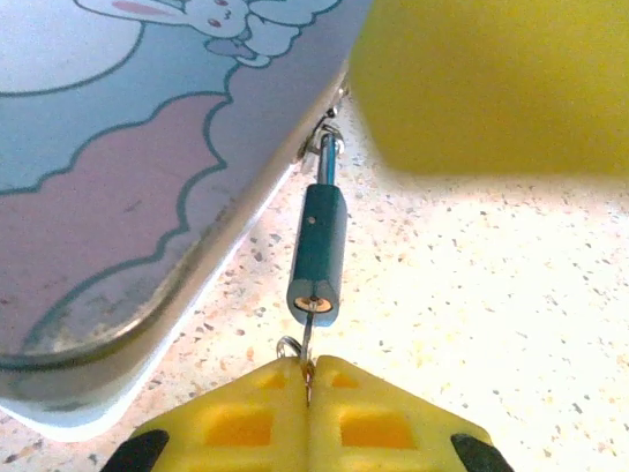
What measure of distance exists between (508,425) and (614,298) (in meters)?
0.091

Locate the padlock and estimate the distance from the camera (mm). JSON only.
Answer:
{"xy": [317, 249], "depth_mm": 92}

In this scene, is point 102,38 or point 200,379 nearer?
point 102,38

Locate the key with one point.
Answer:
(307,349)

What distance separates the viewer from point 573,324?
0.180 meters

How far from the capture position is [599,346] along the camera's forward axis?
0.179 metres

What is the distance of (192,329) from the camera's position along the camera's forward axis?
124 mm

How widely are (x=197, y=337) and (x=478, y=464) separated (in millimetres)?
84

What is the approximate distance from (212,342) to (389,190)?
9.3cm

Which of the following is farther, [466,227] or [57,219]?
[466,227]

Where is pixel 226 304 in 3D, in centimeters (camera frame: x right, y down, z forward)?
(-2.6, 2.0, 13.1)

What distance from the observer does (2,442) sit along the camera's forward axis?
0.317ft

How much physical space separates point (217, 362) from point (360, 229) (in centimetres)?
7.1

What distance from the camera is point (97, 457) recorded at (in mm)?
102

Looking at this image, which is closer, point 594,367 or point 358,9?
point 358,9

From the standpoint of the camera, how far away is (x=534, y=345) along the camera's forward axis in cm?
16.7

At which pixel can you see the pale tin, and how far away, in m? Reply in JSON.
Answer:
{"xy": [106, 151], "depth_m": 0.055}

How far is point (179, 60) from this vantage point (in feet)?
0.219

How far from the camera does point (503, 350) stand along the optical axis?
0.527 feet

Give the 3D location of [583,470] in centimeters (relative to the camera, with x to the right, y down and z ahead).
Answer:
(8.6, 7.5, 14.8)
